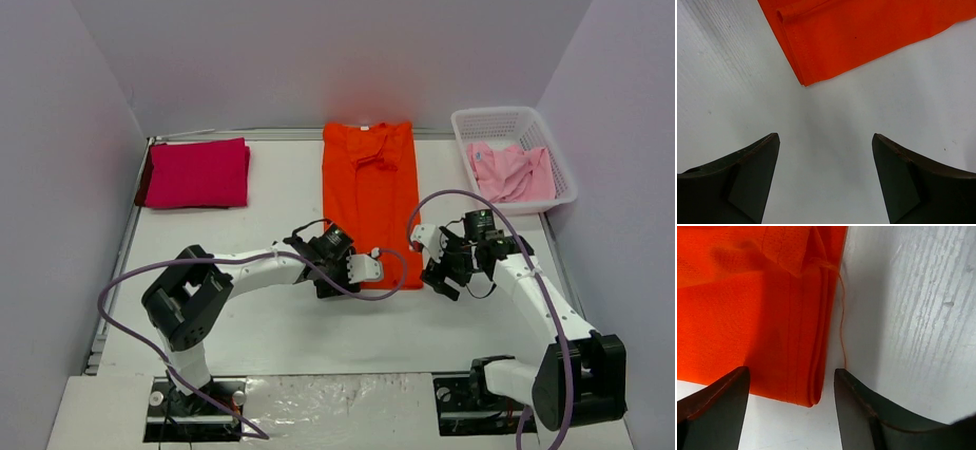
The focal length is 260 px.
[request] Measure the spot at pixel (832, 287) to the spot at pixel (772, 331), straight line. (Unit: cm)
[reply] 4.1
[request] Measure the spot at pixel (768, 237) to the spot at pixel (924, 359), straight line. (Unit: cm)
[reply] 9.9
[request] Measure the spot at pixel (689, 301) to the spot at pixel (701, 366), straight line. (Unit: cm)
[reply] 4.2
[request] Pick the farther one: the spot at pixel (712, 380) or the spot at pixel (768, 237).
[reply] spot at pixel (712, 380)
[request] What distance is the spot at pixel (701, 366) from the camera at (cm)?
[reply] 15.7
